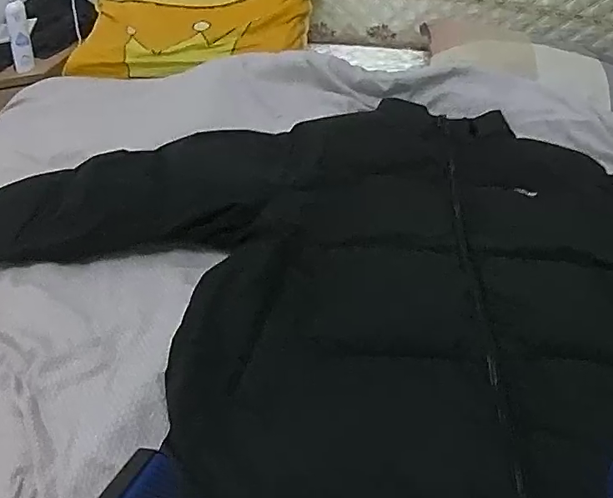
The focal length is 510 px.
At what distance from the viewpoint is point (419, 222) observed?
583mm

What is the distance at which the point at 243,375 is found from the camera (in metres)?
0.407

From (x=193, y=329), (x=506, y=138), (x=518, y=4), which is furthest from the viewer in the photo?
(x=518, y=4)

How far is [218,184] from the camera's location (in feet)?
1.977

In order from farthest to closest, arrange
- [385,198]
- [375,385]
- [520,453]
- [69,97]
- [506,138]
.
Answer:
[69,97] > [506,138] > [385,198] > [375,385] > [520,453]

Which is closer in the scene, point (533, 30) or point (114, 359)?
point (114, 359)

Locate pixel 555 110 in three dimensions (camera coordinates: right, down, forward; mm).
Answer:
(438, -262, 825)

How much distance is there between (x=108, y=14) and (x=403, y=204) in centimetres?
106.3

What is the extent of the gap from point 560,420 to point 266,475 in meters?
0.226

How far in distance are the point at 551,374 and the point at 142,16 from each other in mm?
1250

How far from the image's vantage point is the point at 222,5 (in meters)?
1.183

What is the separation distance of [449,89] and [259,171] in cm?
42.9

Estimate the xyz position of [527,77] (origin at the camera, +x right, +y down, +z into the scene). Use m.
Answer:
(0.443, -0.368, 0.956)

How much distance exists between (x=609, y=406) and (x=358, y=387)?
0.210m

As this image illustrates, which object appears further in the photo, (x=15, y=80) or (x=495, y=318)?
(x=15, y=80)

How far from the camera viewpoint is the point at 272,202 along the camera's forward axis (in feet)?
1.957

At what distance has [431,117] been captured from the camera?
758mm

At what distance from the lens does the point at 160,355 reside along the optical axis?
484 mm

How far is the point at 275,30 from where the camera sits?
1116 millimetres

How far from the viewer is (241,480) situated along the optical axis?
1.106 ft

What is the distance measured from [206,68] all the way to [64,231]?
442mm

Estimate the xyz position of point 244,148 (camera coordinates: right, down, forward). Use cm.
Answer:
(-8.3, -13.3, 66.8)

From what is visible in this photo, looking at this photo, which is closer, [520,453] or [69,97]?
[520,453]
